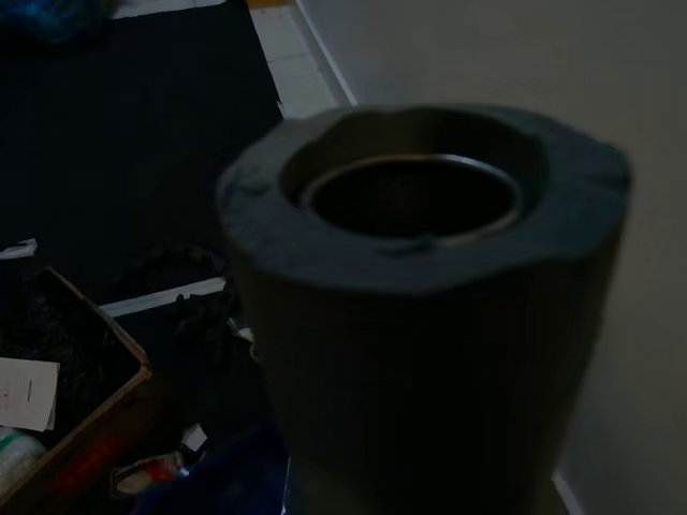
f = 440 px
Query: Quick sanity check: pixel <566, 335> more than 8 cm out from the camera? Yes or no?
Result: no
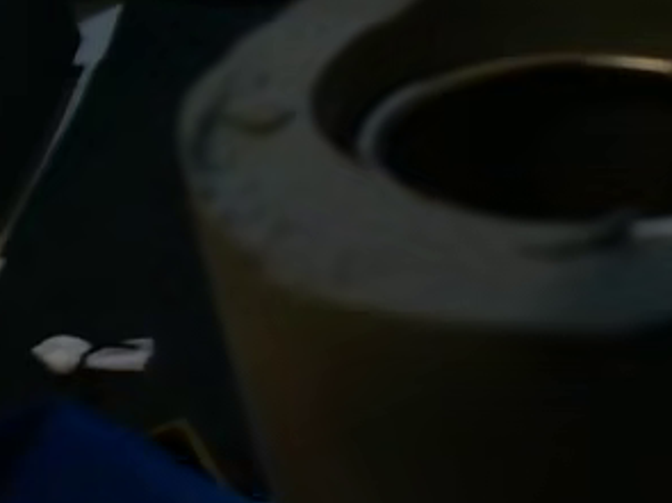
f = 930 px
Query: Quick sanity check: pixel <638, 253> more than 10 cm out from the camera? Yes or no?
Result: no
